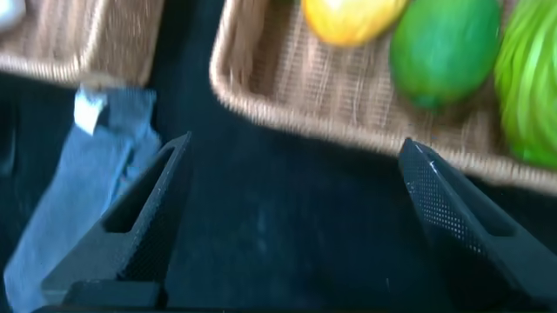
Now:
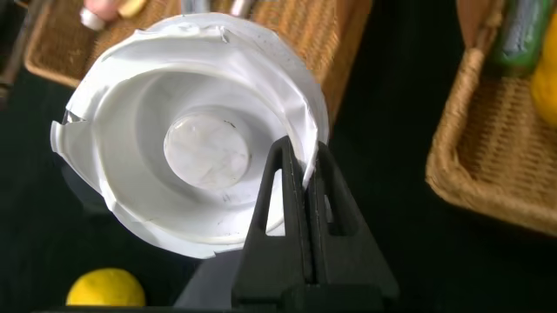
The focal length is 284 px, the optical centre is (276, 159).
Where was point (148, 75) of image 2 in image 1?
out of view
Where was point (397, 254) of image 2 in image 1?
[217, 175]
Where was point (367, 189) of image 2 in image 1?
[189, 120]
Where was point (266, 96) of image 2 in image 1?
out of view
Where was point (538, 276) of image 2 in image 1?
[318, 174]
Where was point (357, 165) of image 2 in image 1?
[178, 97]
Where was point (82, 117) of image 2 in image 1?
out of view
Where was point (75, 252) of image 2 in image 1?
out of view
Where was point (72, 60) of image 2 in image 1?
out of view
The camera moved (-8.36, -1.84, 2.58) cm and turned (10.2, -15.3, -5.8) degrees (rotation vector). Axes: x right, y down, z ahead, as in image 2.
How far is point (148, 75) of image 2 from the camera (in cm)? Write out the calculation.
Match in image 1: out of view, so can't triangulate
Depth ≈ 11.4 cm
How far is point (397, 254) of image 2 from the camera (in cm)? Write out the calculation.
Match in image 1: (217, 175)
Lens distortion: small
With the camera's turn undone = (217, 175) rotated by (-10.2, 15.3, 5.8) degrees = (289, 224)
Shift in x = 289 - 397 = -108 px
Pixels from centre = 289 - 276 = 13 px
Depth = (focal length · move right - pixels from centre · move ahead) / shift = (284 · (-8.36) - 13 · 2.58) / (-108) = (-2374.24 - 33.54) / (-108) = -2407.78 / (-108) = 22.3 cm
